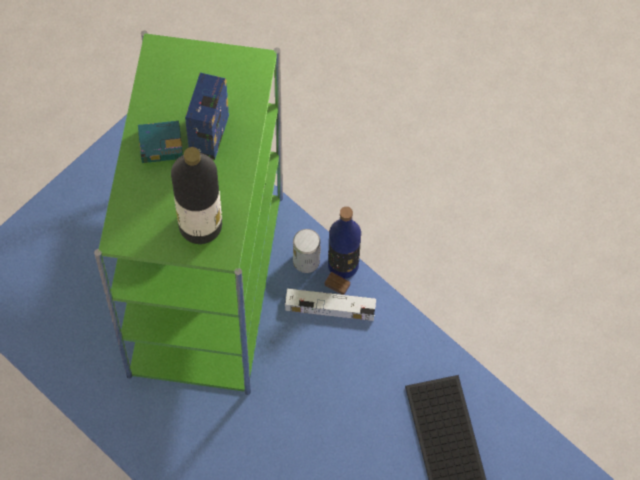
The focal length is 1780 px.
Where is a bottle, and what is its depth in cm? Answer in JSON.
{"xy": [344, 245], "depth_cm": 414.6}
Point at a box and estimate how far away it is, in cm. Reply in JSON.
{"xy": [207, 114], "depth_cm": 350.0}
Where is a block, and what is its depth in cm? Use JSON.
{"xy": [337, 283], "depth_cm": 429.6}
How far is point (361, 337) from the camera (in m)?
4.260
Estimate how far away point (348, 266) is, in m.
4.255
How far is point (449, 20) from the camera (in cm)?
568.6
